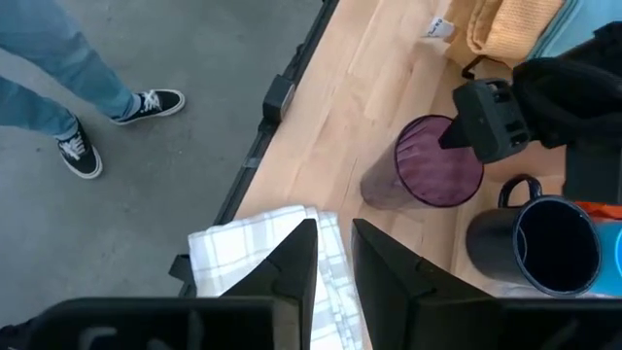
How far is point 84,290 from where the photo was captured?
1.10 meters

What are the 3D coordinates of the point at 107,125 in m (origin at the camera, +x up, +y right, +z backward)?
(0.201, -0.793, -1.238)

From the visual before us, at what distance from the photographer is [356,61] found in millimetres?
480

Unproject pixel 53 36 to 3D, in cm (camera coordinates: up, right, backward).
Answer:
(33.5, -60.7, -74.7)

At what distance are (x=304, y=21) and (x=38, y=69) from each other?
3.637 ft

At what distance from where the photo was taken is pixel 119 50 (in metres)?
1.30

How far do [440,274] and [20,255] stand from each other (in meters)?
1.49

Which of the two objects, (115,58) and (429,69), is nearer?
(429,69)

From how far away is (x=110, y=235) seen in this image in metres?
1.16

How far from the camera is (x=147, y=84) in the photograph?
1.29 metres

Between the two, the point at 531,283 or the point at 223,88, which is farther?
the point at 223,88

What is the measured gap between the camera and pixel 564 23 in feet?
1.13

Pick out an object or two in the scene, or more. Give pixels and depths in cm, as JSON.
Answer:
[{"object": "dark handled mug", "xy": [544, 242], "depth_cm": 38.3}]

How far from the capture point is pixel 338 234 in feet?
1.35

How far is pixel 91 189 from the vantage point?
1184 mm

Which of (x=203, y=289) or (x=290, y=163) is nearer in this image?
(x=203, y=289)

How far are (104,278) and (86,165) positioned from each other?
41.4cm

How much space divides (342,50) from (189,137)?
0.95m
